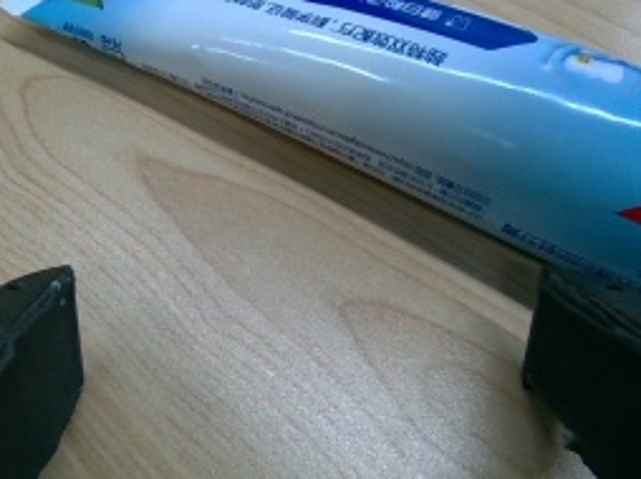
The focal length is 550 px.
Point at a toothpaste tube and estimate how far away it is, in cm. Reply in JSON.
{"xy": [617, 167], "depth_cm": 8.9}
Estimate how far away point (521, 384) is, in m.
0.102
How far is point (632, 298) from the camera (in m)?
0.074
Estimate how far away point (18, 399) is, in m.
0.070
